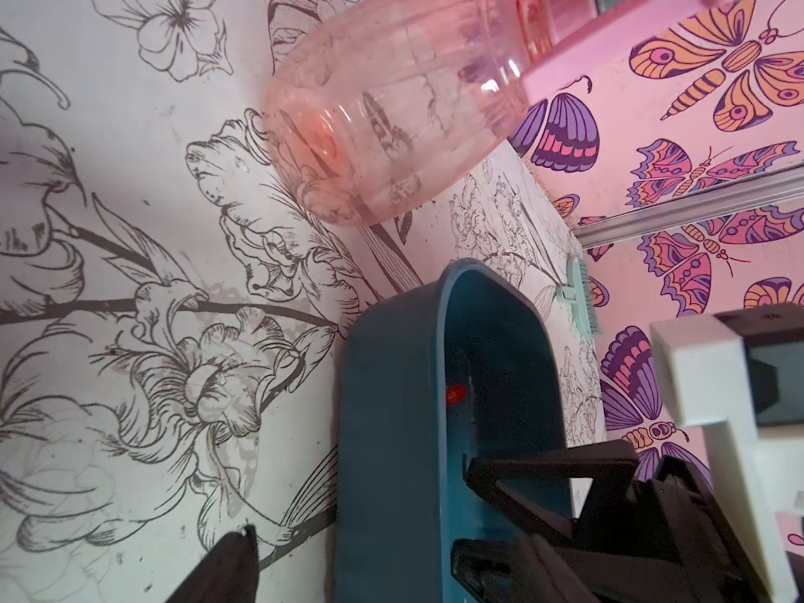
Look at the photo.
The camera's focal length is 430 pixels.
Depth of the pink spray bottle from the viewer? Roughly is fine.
Approx. 16cm

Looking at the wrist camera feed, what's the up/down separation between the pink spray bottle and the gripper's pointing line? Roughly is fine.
9cm up

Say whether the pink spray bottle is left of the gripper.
Nope

